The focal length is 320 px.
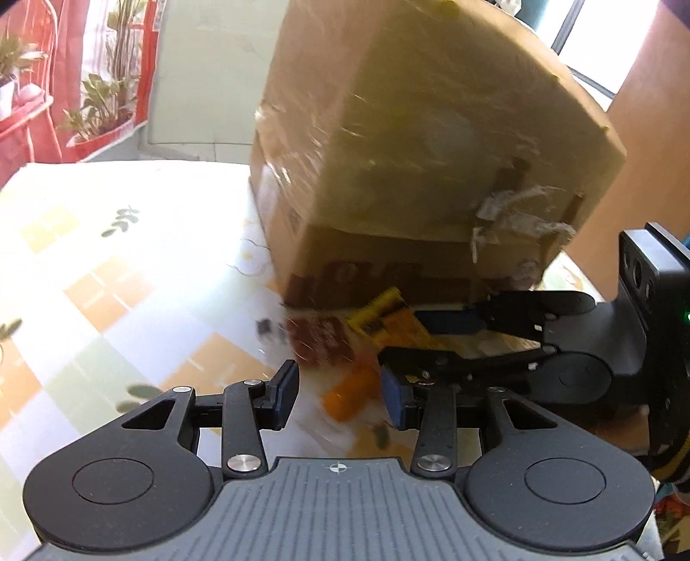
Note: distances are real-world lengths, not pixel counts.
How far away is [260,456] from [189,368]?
119 millimetres

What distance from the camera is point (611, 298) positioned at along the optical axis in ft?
1.427

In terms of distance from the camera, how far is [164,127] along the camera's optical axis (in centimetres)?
111.9

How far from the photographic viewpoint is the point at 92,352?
0.141 m

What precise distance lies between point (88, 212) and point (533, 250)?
381 millimetres

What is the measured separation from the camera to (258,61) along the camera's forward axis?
1.144 metres

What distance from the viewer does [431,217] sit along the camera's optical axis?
17.4 centimetres

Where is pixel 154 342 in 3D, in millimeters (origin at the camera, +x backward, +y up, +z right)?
(-162, -31, -109)

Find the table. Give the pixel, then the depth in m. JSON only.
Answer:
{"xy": [86, 276], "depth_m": 0.169}

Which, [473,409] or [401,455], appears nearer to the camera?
[473,409]

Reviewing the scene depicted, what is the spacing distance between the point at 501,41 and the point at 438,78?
1.47 inches

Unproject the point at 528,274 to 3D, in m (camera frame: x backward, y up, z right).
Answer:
(-0.270, 0.014, 0.177)

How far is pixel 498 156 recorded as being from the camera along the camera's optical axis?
15.1 centimetres

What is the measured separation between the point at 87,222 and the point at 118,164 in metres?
0.102

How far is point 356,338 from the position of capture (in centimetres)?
21.5

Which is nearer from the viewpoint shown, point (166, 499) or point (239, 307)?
point (166, 499)

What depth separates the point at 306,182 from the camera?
152 millimetres

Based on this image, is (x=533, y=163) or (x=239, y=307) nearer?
(x=533, y=163)
